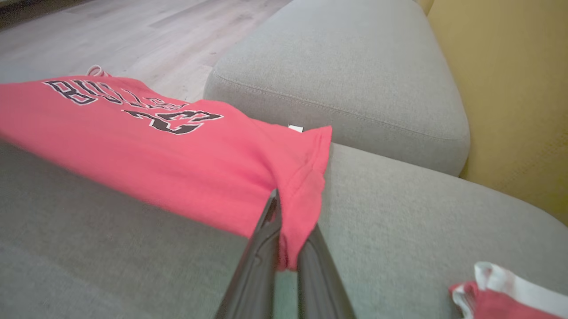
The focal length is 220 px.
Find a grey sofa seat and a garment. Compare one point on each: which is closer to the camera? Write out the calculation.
Grey sofa seat: pixel (338, 65), depth: about 43.6 cm
Garment: pixel (498, 297), depth: about 12.9 cm
Comparison: 12.9 < 43.6
Closer to the camera: garment
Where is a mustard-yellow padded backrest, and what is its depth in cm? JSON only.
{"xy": [502, 36], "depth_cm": 43.1}
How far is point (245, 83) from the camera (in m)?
0.418
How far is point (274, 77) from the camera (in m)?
0.416
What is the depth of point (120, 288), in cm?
14.4
